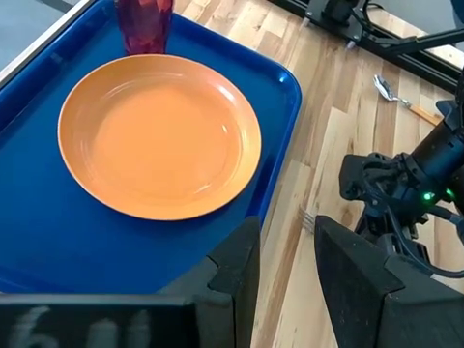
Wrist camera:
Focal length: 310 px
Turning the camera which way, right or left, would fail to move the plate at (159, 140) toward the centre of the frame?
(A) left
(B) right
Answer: (B) right
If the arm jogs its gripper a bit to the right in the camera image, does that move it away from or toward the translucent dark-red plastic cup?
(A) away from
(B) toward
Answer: (A) away from
